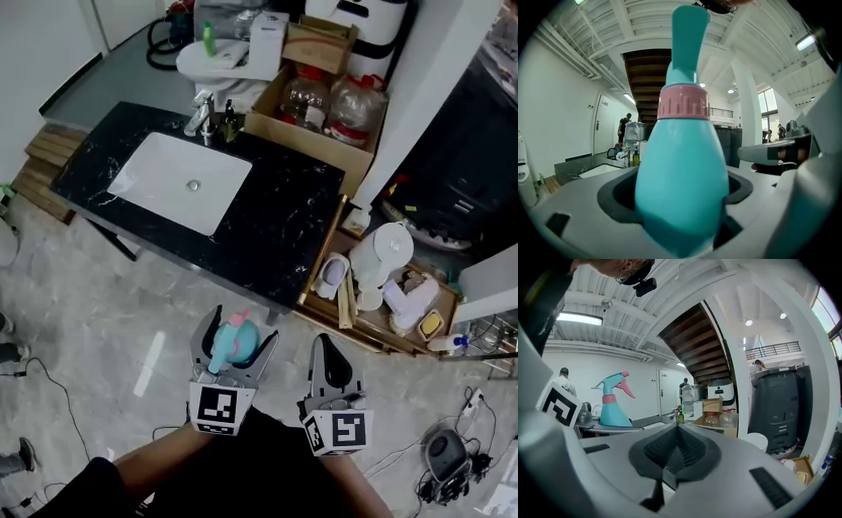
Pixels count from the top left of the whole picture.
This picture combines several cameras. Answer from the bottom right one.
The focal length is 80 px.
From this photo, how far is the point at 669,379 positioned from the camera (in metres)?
3.640

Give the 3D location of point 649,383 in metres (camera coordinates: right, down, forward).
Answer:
(-1.199, -0.137, 2.870)

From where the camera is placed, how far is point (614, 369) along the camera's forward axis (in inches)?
78.79

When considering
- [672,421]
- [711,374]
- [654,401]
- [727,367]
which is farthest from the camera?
[654,401]

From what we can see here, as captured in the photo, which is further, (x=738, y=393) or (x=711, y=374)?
(x=711, y=374)

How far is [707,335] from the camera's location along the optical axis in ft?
4.923

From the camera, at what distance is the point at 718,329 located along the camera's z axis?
166.2 cm

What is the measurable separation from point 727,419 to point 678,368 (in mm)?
3682

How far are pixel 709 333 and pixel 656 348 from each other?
6.200 feet

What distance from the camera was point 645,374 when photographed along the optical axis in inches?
109.81

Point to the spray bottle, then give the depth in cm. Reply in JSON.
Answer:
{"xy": [613, 401], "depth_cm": 12.3}

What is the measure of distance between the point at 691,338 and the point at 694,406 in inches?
64.77

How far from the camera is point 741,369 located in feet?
1.977

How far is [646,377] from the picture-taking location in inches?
110.97

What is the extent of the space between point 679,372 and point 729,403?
10.981 feet

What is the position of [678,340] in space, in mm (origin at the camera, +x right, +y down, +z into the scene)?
(-33, -1198, 1790)

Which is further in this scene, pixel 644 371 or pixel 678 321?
pixel 644 371

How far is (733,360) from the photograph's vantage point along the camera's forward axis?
2.138ft
